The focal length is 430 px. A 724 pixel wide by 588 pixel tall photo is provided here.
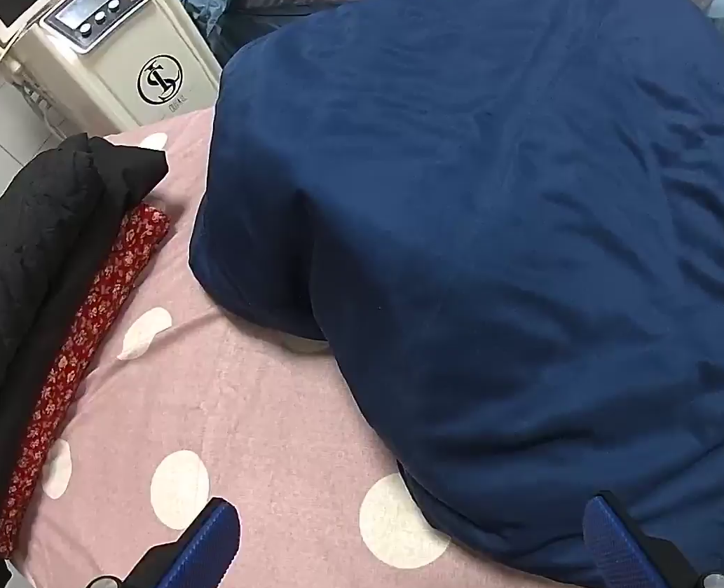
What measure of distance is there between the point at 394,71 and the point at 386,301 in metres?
0.147

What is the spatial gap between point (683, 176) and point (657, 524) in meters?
0.204

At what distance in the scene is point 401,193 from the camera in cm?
20.8

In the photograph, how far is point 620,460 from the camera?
183 millimetres

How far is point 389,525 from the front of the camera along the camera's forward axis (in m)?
0.276

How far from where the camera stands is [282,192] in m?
0.230

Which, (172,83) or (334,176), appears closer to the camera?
(334,176)

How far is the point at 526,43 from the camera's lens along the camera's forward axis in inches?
9.10

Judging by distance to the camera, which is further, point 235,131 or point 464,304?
point 235,131

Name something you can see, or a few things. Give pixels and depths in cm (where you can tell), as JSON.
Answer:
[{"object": "navy garment", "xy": [519, 237], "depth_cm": 19.6}, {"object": "screen", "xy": [78, 12]}]

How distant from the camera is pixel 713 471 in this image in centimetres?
17.5

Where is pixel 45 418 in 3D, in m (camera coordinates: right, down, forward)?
(-0.363, 0.117, 0.378)

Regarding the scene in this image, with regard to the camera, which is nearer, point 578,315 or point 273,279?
point 578,315

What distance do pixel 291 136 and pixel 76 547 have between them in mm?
452

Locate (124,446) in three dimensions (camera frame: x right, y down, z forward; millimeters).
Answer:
(-246, 141, 372)

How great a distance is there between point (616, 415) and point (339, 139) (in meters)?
0.206

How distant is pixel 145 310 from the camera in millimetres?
442

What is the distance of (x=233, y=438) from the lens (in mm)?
342
